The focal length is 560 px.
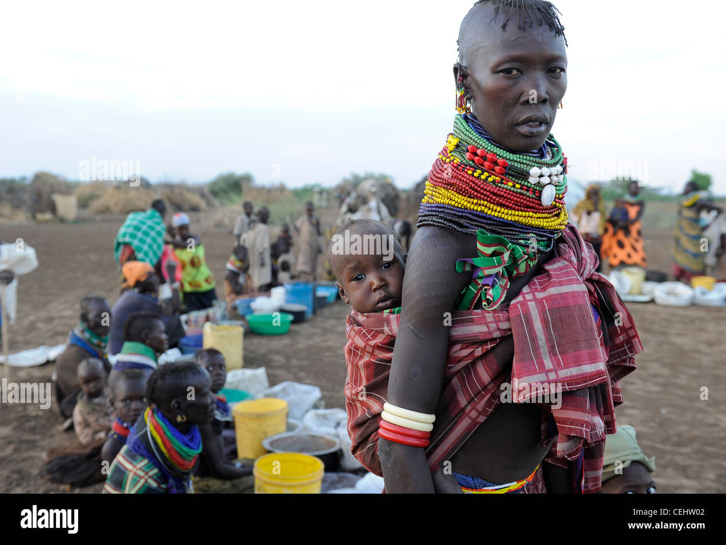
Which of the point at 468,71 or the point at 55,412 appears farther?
the point at 55,412

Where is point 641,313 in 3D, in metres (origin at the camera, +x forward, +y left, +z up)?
(9.53, -4.70, -0.68)

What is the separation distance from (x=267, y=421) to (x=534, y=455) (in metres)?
2.93

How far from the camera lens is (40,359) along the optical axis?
249 inches

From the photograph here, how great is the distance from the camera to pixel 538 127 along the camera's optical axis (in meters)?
1.17

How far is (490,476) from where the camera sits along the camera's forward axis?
130cm

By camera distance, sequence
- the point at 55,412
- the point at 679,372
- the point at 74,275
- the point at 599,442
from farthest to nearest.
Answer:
the point at 74,275, the point at 679,372, the point at 55,412, the point at 599,442

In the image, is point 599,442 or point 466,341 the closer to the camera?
point 466,341

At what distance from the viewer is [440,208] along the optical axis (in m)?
1.19

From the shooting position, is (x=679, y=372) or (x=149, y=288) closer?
(x=149, y=288)

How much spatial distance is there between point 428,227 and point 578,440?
1.83 ft

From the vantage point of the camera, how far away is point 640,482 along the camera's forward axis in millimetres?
2301

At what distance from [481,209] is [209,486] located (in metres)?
3.08

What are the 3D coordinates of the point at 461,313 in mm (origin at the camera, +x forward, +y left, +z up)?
(1197, -209, -87)

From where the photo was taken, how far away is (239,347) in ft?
20.1

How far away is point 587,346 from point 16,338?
8.18 m

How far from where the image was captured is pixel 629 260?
1175 centimetres

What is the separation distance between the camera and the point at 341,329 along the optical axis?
8422 mm

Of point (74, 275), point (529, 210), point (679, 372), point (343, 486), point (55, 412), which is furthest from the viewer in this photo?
point (74, 275)

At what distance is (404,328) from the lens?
1.18 m

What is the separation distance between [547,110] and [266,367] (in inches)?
230

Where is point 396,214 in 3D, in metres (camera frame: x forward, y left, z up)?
(13.77, -0.81, 1.42)

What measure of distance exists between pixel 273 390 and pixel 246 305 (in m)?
3.95
